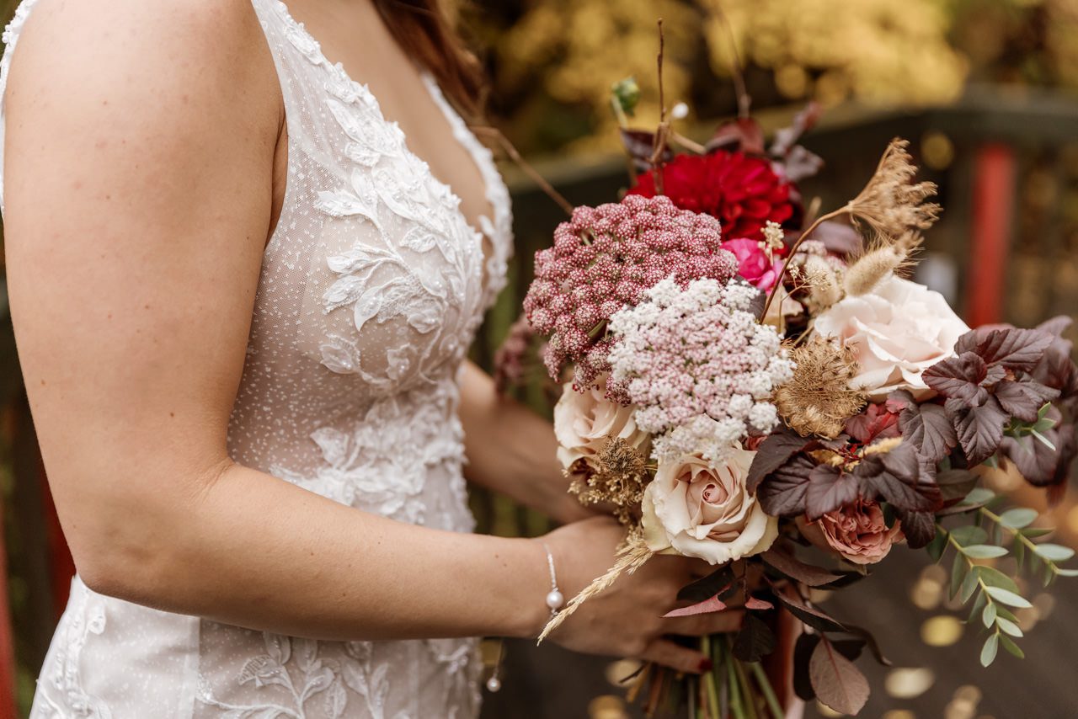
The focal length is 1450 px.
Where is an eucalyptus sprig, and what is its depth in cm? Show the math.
Position in the image: (985, 588)
Endpoints: (962, 526), (1019, 657)
Span in the image = √((1019 - 962)² + (657 - 526)²) = 143 px
Real span ≈ 7.1 cm
Distance = focal length · real span / span in the image = 1450 · 7.1 / 143 = 72.0 cm
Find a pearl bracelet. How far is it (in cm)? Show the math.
Position in the image: (551, 603)
Endpoints: (488, 691), (553, 556)
Span in the image = √((553 - 488)² + (691 - 556)²) = 150 px
Real span ≈ 7.7 cm
Distance = focal length · real span / span in the image = 1450 · 7.7 / 150 = 74.4 cm
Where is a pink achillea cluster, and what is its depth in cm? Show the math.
Position in the image: (615, 273)
Endpoints: (537, 331), (705, 215)
Span in the image = √((705 - 537)² + (331 - 215)²) = 204 px
Real span ≈ 9.7 cm
Distance = focal length · real span / span in the image = 1450 · 9.7 / 204 = 68.9 cm
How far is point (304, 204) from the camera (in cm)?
68.5
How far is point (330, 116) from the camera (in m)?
0.706
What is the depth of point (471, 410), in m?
0.950
